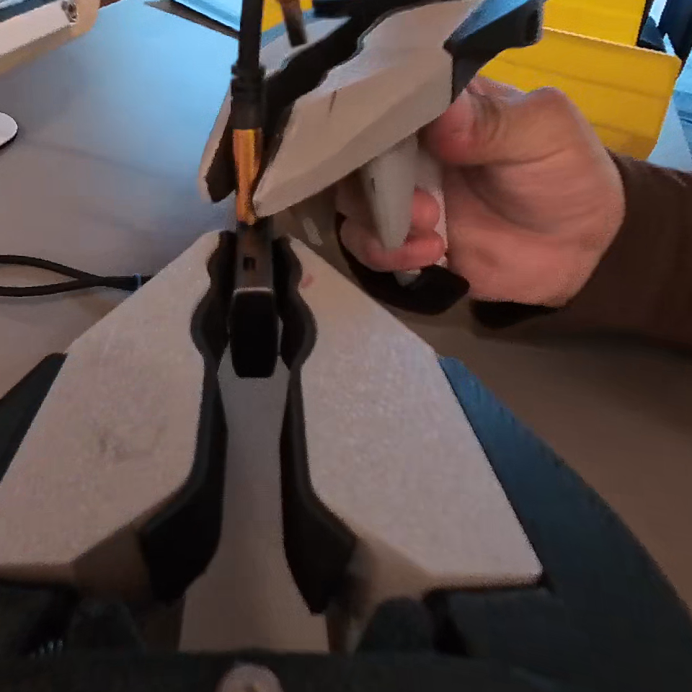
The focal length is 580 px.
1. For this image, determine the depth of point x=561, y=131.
The camera is 216 mm from point x=561, y=131.
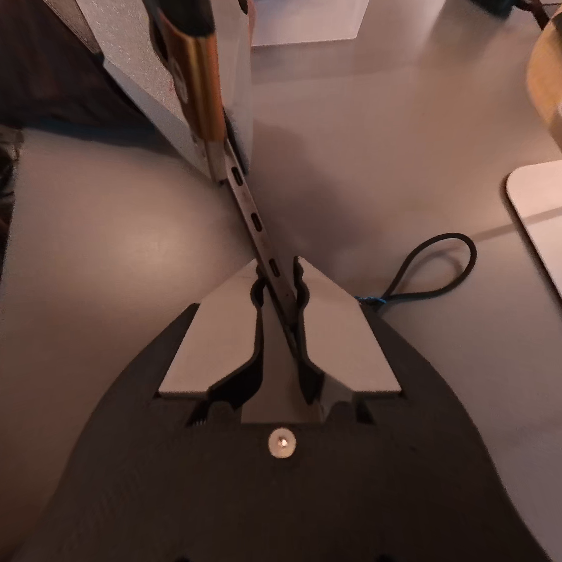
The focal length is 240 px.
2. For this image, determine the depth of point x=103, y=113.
The camera is 215 mm from point x=103, y=113.
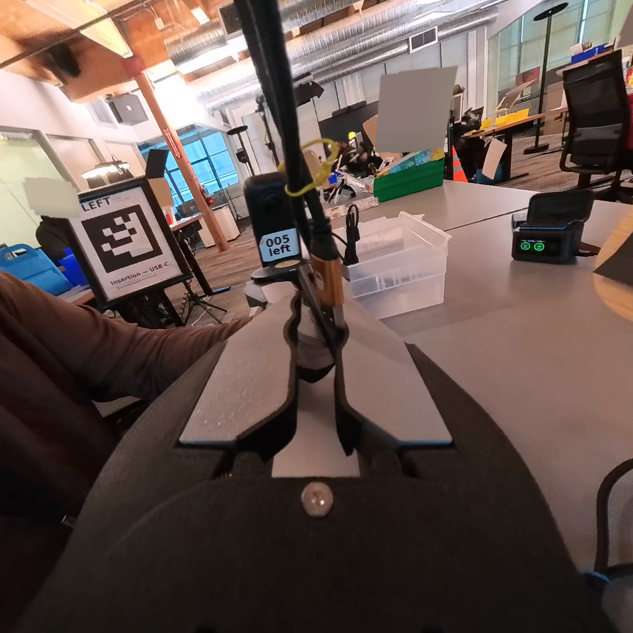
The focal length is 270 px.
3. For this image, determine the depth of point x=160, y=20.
The camera is 3608 mm from point x=160, y=20.
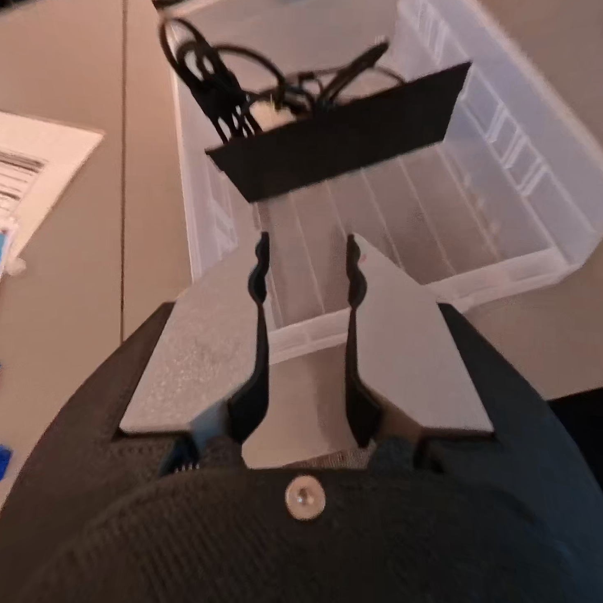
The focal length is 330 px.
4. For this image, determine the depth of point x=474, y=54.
The camera is 204 mm from point x=474, y=54.
